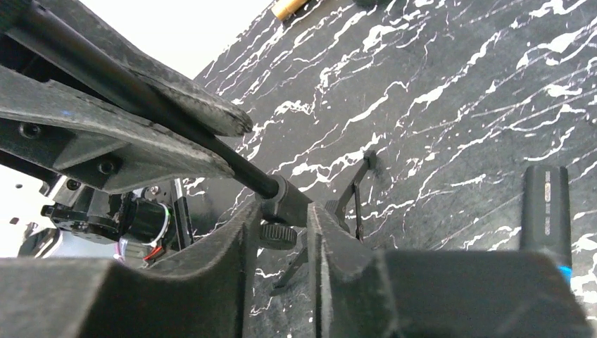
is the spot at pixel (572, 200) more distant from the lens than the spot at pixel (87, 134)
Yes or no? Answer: yes
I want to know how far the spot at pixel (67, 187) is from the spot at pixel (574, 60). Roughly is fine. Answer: 51 cm
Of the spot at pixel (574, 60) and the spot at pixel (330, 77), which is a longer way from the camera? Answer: the spot at pixel (330, 77)
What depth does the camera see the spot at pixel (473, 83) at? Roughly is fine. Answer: 29 cm
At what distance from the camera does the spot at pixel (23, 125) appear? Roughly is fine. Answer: 11 cm
